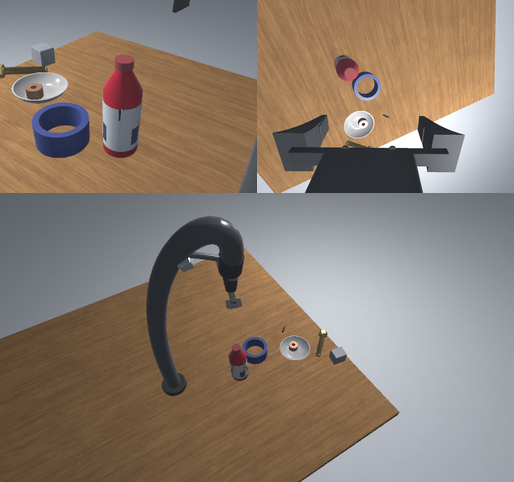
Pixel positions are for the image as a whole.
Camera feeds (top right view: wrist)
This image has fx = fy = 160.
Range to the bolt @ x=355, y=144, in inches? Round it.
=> 26 in
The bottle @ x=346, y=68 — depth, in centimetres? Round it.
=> 42 cm
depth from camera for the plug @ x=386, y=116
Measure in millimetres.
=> 693 mm
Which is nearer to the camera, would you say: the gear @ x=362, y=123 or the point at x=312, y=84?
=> the point at x=312, y=84
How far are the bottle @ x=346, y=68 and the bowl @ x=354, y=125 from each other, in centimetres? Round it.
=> 31 cm
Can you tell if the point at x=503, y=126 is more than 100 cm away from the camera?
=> yes
